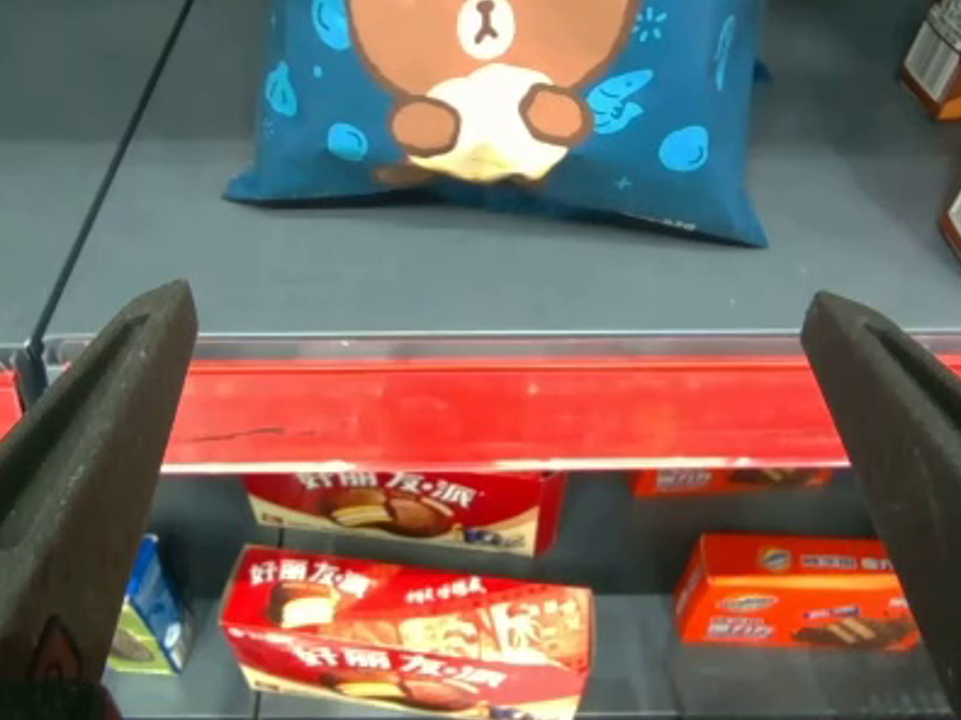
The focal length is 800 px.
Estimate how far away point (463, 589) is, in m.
0.55
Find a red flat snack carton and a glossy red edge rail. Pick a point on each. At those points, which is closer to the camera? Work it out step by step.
Red flat snack carton: pixel (402, 611), depth ~ 54.5 cm
Glossy red edge rail: pixel (478, 407), depth ~ 28.7 cm
Comparison: 28.7 < 54.5
Closer to the camera: glossy red edge rail
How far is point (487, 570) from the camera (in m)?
0.70
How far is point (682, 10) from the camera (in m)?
0.25
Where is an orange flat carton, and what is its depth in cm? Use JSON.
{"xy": [782, 592], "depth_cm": 60.5}
